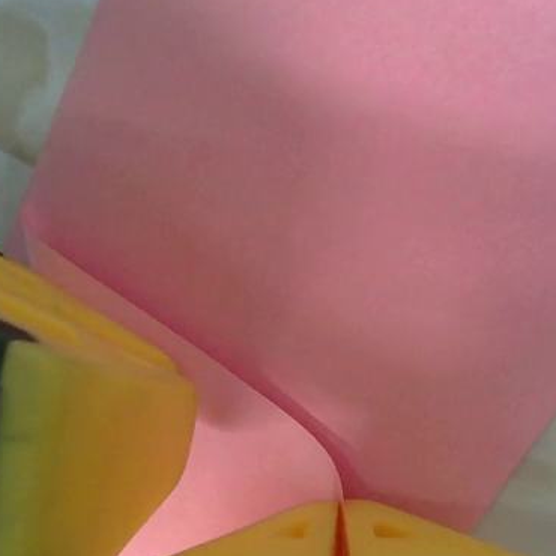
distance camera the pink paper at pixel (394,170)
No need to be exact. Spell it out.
Three inches.
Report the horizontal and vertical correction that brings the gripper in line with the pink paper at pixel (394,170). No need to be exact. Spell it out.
Zero inches right and two inches up.
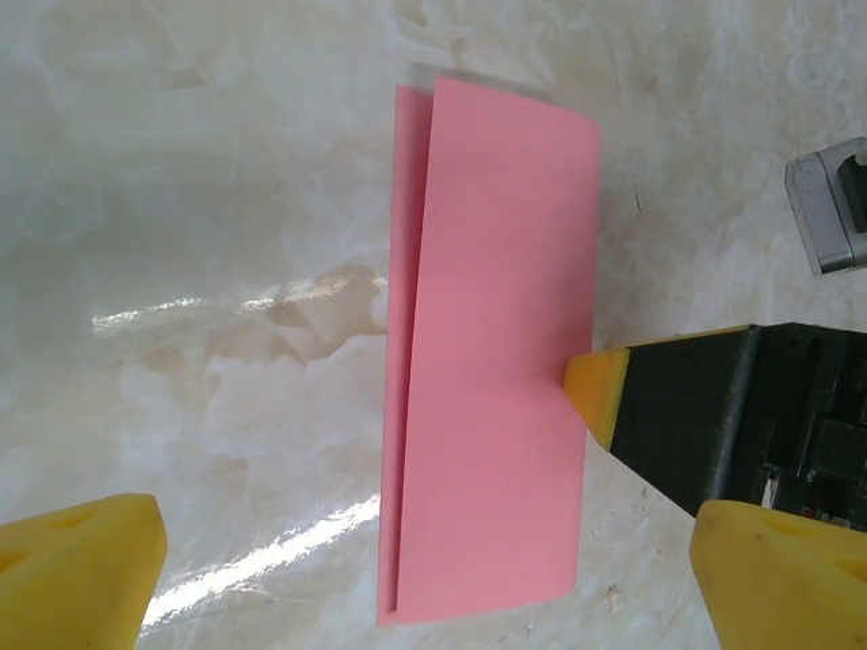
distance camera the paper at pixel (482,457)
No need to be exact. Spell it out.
Eight inches.
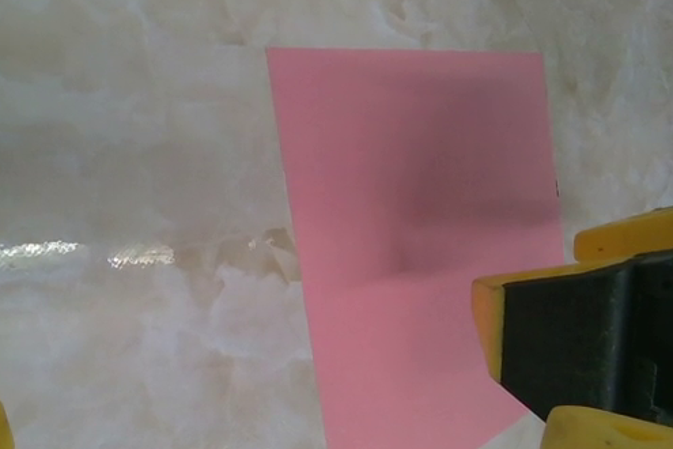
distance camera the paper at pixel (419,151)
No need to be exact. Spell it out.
Nine inches.
